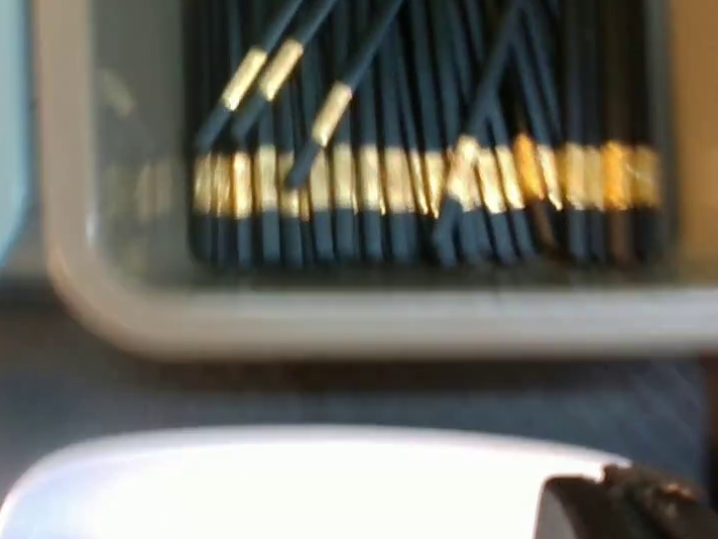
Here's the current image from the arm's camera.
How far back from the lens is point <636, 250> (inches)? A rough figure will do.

Close to 12 inches.

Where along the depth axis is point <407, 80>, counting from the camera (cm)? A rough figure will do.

31 centimeters from the camera.

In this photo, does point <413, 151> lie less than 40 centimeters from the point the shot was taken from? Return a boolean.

True

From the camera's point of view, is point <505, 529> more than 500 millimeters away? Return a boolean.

False

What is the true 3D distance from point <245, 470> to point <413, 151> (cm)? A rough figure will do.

~12 centimeters

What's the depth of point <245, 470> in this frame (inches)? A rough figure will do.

About 12 inches.

